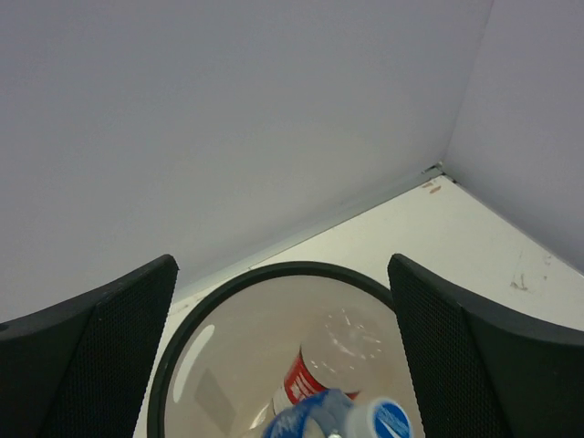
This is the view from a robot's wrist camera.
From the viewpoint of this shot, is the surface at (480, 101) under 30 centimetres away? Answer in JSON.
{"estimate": false}
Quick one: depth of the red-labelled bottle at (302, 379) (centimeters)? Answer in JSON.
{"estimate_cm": 29.6}
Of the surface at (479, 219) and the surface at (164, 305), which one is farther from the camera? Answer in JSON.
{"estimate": "surface at (479, 219)"}
